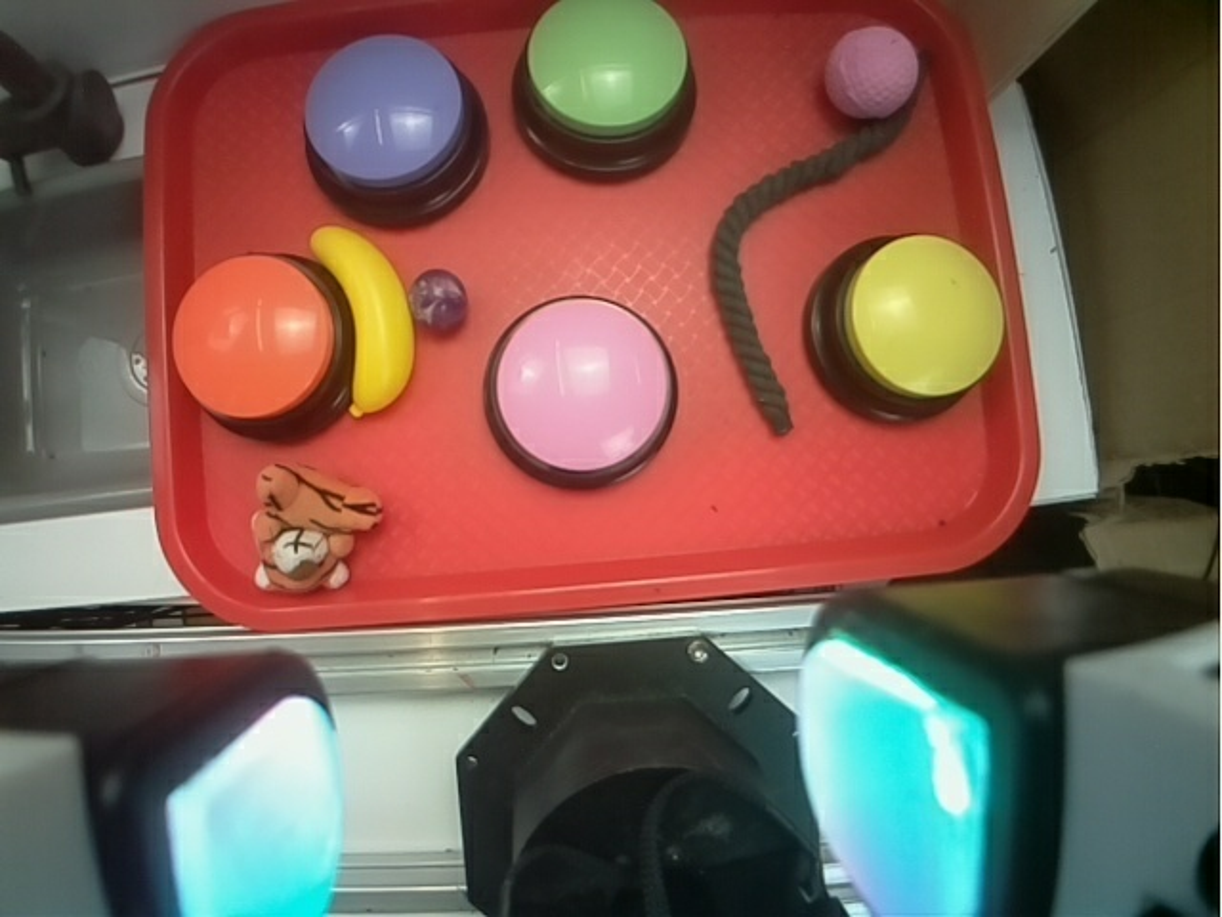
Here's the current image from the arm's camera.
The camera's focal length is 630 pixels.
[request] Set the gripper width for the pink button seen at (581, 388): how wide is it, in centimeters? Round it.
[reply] 8 cm
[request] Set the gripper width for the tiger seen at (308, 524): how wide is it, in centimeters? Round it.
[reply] 4 cm
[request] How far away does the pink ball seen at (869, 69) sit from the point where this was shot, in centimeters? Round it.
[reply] 26 cm
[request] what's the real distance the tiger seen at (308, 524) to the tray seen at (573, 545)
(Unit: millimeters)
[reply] 115 mm
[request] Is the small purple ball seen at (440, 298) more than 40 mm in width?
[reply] No
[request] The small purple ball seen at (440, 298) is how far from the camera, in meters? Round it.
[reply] 0.27 m
